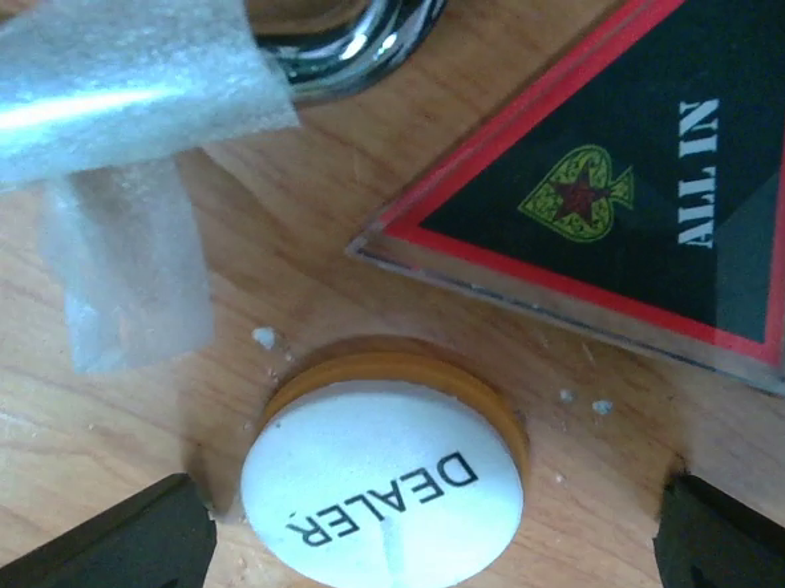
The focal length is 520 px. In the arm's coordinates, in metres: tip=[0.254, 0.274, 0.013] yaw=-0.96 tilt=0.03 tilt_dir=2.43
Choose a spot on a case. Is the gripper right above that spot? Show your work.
Case: pixel (647, 202)
Going straight down, the gripper lands at: (431, 502)
Gap right in the image ≈ 0.028 m
Gap up in the image ≈ 0.056 m
Image right, in the arm's axes = (cos(yaw), sin(yaw)) = (cos(-0.96), sin(-0.96)) = (0.574, -0.819)
Image up, in the arm's axes = (-sin(yaw), cos(yaw)) = (0.819, 0.574)
Move = gap right · image right + gap up · image up = 0.028 · (0.574, -0.819) + 0.056 · (0.819, 0.574) = (0.062, 0.009) m
New position = tip + move = (0.254, 0.274) + (0.062, 0.009) = (0.316, 0.283) m
Distance to move = √(0.062² + 0.009²) = 0.063 m
Lined up (within 0.02 m)? 0.063 ≥ 0.02, so no
